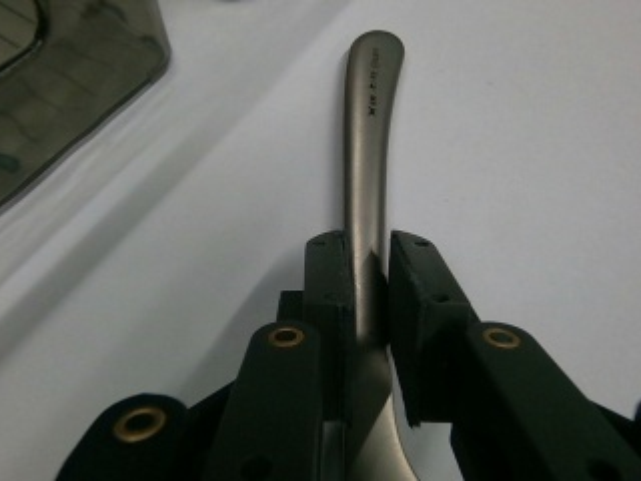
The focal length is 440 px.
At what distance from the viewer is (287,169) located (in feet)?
0.427

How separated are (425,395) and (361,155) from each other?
0.068m

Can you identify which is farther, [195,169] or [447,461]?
[195,169]

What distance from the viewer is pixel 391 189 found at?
0.124 metres

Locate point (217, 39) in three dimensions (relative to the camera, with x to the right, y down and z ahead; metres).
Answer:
(-0.036, -0.069, 0.150)

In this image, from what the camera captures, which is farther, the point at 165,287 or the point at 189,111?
the point at 189,111

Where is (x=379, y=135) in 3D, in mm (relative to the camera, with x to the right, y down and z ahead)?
(17, -30, 125)

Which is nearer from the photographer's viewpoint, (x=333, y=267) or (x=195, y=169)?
(x=333, y=267)

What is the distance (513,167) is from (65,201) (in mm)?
133

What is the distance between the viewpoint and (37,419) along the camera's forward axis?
0.325 ft

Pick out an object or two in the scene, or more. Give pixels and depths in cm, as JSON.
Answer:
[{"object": "knife", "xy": [365, 129], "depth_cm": 12.5}]

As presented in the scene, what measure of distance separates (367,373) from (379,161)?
60mm

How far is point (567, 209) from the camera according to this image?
0.129 m

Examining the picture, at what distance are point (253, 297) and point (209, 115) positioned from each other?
2.42 inches

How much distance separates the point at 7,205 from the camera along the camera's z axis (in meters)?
0.119

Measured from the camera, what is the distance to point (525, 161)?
0.136 m

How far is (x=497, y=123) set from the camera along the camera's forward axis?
0.142 m

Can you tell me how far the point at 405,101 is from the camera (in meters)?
0.141
